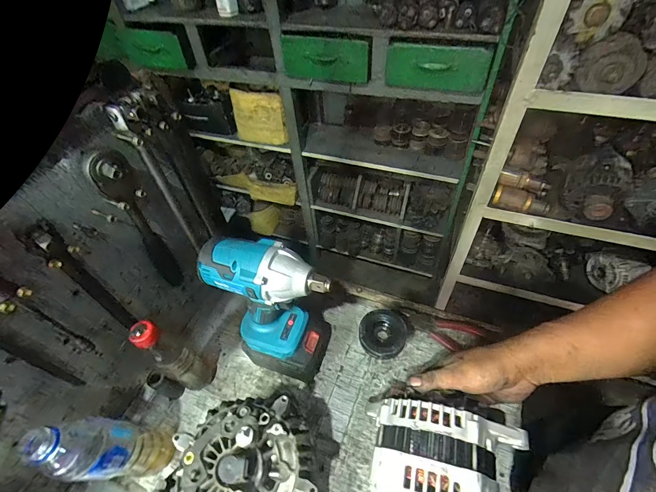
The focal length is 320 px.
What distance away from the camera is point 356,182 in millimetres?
1462

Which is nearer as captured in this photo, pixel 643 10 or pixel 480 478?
pixel 480 478

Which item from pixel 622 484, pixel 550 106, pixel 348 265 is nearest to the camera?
pixel 622 484

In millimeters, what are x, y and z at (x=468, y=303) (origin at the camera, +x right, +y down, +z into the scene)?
(585, 241, 1346)

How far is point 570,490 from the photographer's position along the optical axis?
28.5 centimetres

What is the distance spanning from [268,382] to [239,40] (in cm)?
103.0

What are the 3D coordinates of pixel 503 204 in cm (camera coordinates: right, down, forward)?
(48.9, -11.6, 90.4)

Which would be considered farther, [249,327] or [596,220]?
[596,220]

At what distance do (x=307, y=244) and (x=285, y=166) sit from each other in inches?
18.92

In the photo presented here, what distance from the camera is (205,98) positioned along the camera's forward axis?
140.6cm

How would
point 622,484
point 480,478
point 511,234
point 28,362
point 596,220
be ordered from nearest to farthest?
point 622,484
point 480,478
point 28,362
point 596,220
point 511,234

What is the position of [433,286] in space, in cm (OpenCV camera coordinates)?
(55.3, 21.1, 169.7)

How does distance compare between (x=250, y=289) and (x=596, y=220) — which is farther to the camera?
(x=596, y=220)

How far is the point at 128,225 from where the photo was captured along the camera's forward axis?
0.43 metres

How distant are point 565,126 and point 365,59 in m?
0.58

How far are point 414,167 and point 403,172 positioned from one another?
0.04m

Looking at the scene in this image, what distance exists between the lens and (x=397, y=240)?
5.045 feet

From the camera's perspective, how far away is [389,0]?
34.98 inches

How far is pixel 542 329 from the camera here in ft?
1.24

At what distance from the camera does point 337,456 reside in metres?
0.47

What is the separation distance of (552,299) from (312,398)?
3.221 feet

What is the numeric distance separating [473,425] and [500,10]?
838 mm

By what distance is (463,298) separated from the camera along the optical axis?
134.0cm
